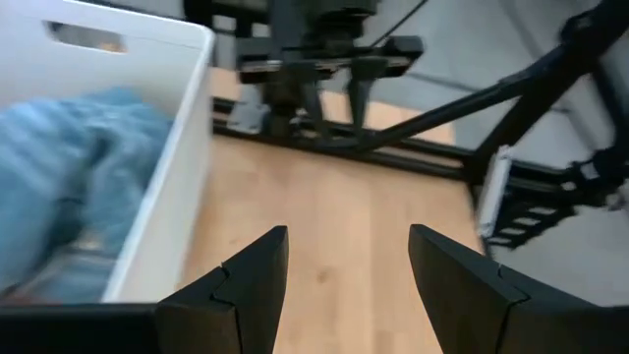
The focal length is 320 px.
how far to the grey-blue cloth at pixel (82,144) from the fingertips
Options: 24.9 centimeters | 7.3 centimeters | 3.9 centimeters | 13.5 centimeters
24.9 centimeters
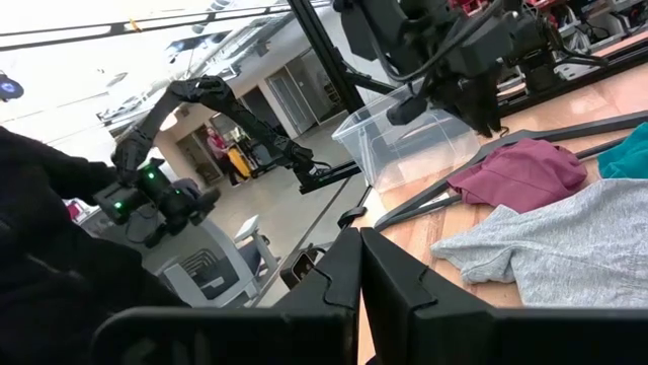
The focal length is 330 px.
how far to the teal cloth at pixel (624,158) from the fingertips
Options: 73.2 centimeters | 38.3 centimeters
38.3 centimeters
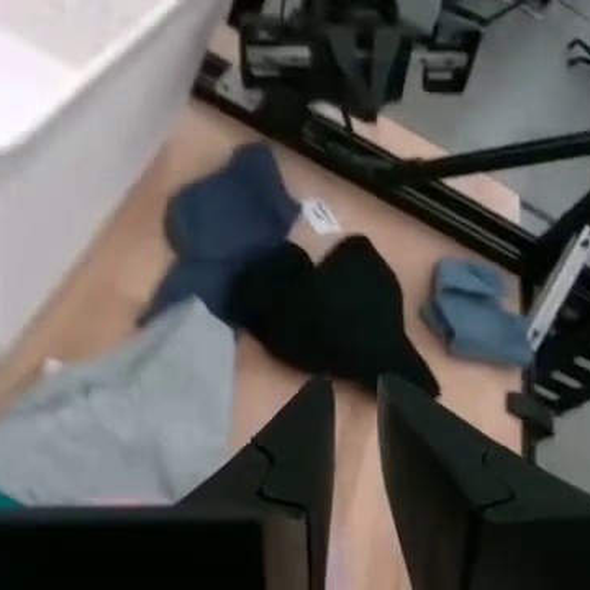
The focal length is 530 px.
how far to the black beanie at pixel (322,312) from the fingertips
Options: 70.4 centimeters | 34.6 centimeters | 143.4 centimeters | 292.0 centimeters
34.6 centimeters
